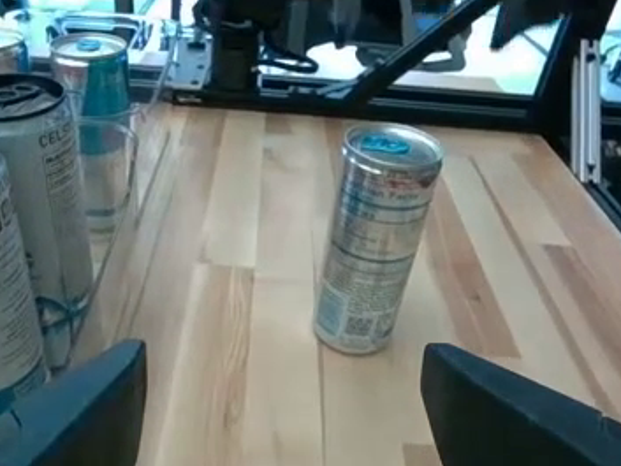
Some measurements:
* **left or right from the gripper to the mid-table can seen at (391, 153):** Right
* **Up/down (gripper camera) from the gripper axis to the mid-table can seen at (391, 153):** Up
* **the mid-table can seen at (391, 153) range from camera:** 30 centimetres
